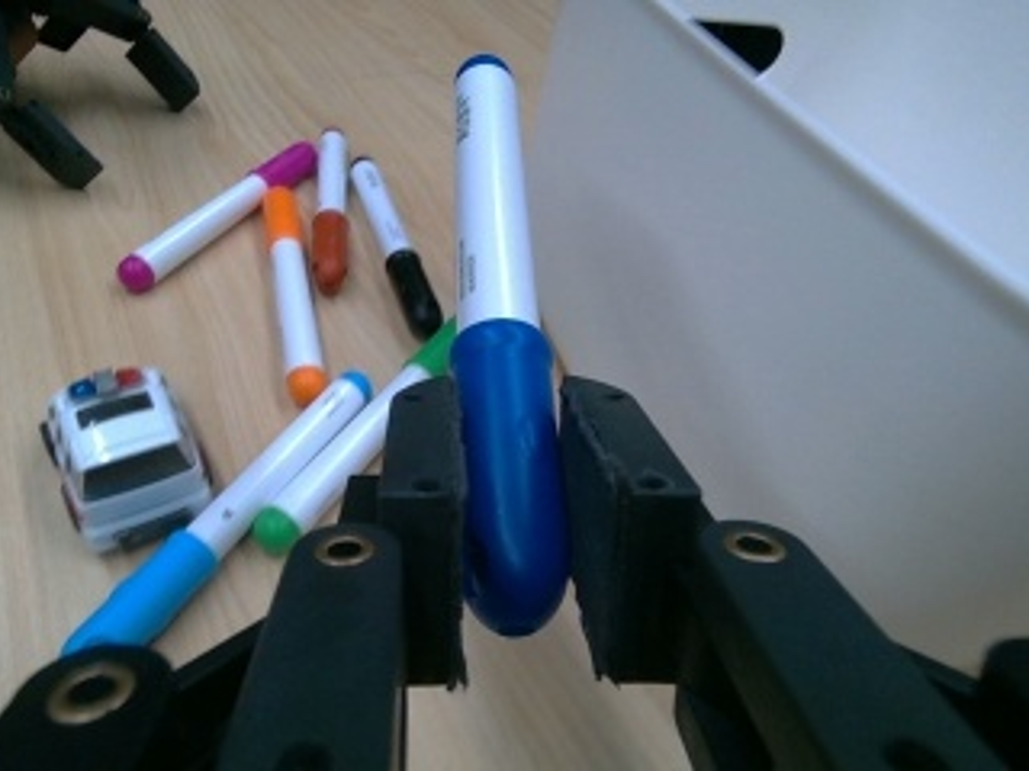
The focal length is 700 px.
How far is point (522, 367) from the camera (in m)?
0.120
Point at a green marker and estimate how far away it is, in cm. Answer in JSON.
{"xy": [307, 499], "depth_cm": 22.3}
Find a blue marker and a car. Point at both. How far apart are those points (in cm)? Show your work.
Blue marker: at (500, 354), depth: about 12.2 cm
Car: at (127, 454), depth: about 19.7 cm
Difference across the image: about 10.3 cm
Depth difference = 19.7 - 12.2 = 7.5 cm
Distance = sqrt(difference across the image^2 + depth difference^2) = sqrt(10.3^2 + 7.5^2) = 12.7 cm
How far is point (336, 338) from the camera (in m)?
0.295
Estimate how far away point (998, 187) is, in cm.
27.8
